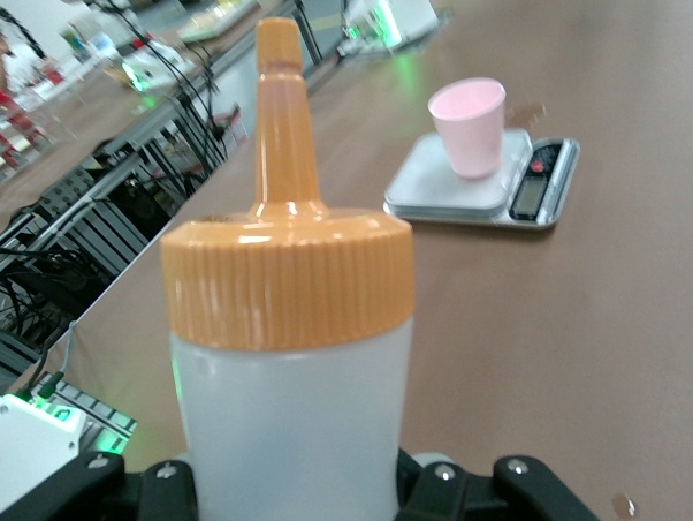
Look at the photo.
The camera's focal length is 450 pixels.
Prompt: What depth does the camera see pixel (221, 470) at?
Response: 8.2 centimeters

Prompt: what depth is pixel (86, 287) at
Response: 135.8 centimeters

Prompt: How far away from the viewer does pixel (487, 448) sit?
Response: 33.5 centimeters

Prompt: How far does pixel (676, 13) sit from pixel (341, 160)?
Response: 54.7 centimeters

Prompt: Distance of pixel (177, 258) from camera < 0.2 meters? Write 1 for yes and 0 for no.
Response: 1

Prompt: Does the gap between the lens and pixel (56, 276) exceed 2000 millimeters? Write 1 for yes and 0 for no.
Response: 0

